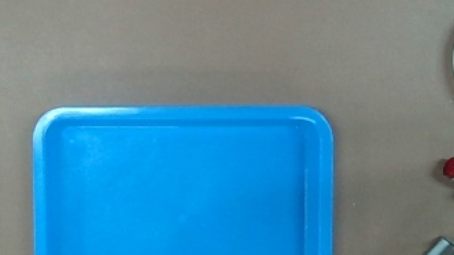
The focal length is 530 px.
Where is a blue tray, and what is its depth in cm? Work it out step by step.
Location: (184, 217)
Endpoints: (34, 224), (331, 224)
Size in pixels = 331 - 34 = 297 px
True size: about 33.4 cm
Depth = focal length * true size / size in pixels = 530 * 33.4 / 297 = 59.6 cm
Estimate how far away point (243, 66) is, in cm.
61.6
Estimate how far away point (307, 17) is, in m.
0.61
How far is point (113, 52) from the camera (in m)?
0.62
